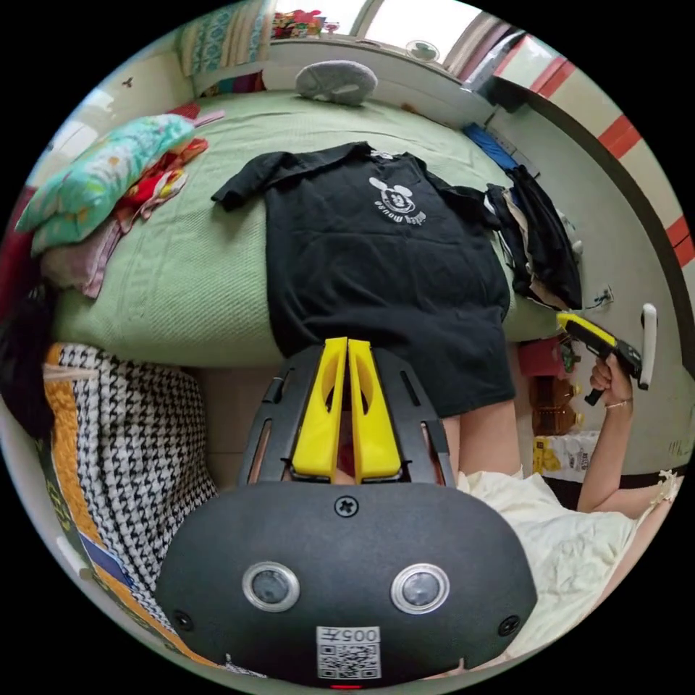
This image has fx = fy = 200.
- the spot at 237,447 or the spot at 496,279 farther away: the spot at 237,447
- farther target (the spot at 528,382, the spot at 203,428): the spot at 528,382
- shallower of the spot at 228,257 and the spot at 212,383: the spot at 228,257
- the spot at 357,293 depth estimate: 35.1 cm
